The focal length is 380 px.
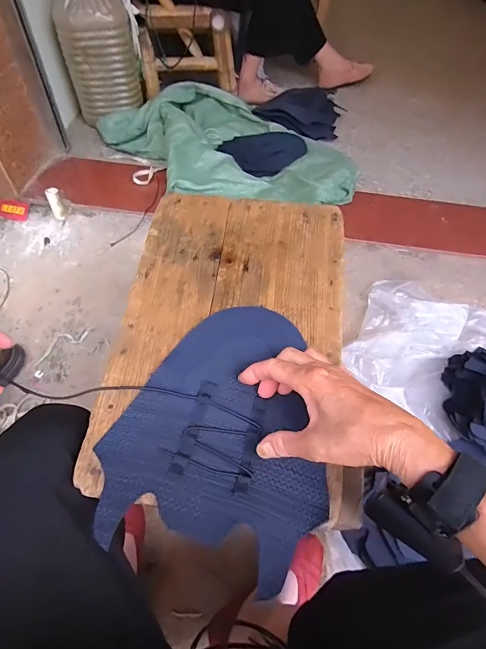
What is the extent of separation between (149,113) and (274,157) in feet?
1.331

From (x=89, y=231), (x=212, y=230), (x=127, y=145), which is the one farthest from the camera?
(x=127, y=145)

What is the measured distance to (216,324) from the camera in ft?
1.361

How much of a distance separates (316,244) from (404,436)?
266mm

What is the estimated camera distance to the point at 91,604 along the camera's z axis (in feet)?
1.310

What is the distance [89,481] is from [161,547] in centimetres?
42.8

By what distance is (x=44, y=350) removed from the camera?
0.887 meters

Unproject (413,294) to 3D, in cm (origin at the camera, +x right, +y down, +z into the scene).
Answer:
(40.8, -7.1, 91.1)

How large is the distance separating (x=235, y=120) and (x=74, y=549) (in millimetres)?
1280

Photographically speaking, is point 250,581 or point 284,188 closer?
point 250,581

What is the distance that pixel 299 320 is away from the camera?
1.363 ft

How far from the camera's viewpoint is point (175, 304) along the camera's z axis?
1.412 feet

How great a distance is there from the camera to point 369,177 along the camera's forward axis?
1.154m

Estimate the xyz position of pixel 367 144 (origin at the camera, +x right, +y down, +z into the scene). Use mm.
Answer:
(405, -584, 1260)

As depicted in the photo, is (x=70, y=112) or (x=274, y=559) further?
(x=70, y=112)

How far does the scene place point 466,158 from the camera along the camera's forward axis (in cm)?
121.0

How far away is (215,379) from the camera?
0.377 metres

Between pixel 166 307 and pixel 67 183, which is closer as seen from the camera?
pixel 166 307

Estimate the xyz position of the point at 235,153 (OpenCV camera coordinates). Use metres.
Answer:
(-0.023, -0.493, 1.118)

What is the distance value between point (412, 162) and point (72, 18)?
1.037 m

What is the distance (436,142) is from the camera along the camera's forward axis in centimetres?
126.6

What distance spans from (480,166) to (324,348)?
1.133 m

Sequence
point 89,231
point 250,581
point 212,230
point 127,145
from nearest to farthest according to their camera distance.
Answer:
point 212,230 < point 250,581 < point 89,231 < point 127,145
